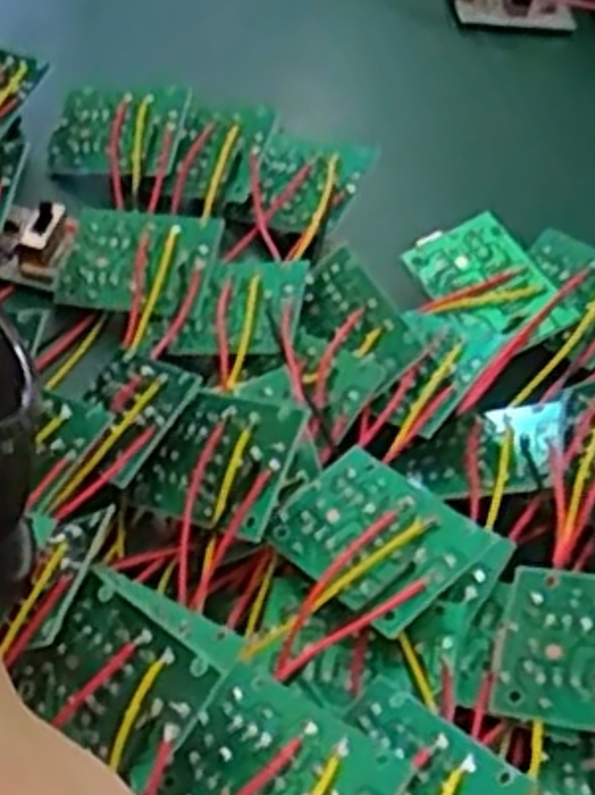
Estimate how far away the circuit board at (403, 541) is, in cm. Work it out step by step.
Opposite edges: (301, 485), (444, 591)
Actual size ≈ 3.2 cm
Size in the image = sqrt((444 - 301)^2 + (591 - 485)^2) = 178 px
Focal length ≈ 1220 px
Distance = focal length * actual size / size in the image = 1220 * 3.2 / 178 = 21.9 cm
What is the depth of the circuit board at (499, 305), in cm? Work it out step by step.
Opposite edges: (437, 230), (532, 345)
Actual size ≈ 3.4 cm
Size in the image = sqrt((532 - 437)^2 + (345 - 230)^2) = 149 px
Distance = focal length * actual size / size in the image = 1220 * 3.4 / 149 = 27.8 cm
